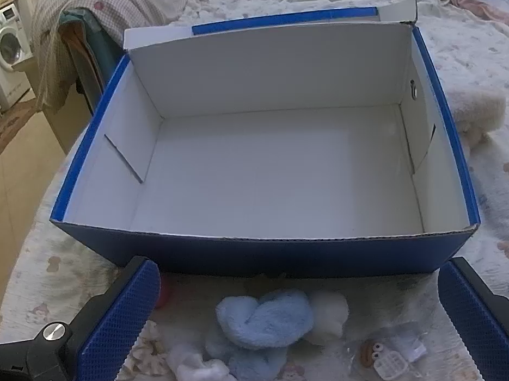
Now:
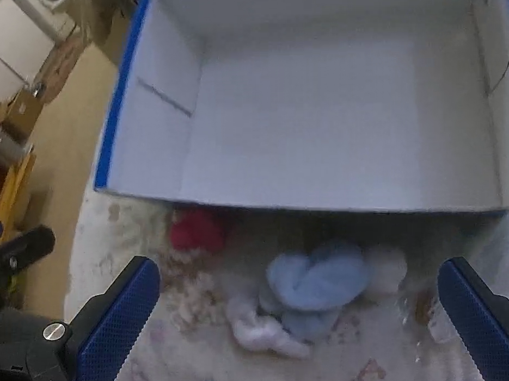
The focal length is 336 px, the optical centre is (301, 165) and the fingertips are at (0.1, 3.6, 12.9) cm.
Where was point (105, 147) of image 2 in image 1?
[67, 184]
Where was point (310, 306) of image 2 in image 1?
[261, 341]
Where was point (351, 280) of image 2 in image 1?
[299, 319]
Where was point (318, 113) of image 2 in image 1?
[261, 186]
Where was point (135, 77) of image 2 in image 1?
[103, 131]
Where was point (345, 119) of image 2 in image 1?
[285, 192]
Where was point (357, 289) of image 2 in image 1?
[304, 329]
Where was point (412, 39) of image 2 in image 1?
[348, 128]
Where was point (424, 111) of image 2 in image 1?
[357, 187]
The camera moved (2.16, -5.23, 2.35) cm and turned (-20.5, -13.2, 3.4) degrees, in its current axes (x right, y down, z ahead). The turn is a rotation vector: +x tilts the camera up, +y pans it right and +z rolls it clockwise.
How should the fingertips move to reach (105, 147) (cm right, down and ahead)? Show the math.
Same point in image 1: (67, 184)
Lens distortion: too large to triangulate
Depth by eye ~ 26.0 cm
Right of the camera ~ -17.2 cm
Down from the camera ~ -1.6 cm
From the fingertips = (right, down, depth) - fingertips = (-17.2, -1.6, 26.0) - (0.1, 3.6, 12.9) = (-17.3, -5.2, 13.1) cm
Between the fingers? no
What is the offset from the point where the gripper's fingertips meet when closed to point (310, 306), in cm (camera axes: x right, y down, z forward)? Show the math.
Same point in image 1: (261, 341)
Lens distortion: too large to triangulate
Depth by eye ~ 20.5 cm
Right of the camera ~ 0.6 cm
Down from the camera ~ 9.2 cm
From the fingertips = (right, down, depth) - fingertips = (0.6, 9.2, 20.5) - (0.1, 3.6, 12.9) = (0.5, 5.6, 7.6) cm
Between the fingers? no
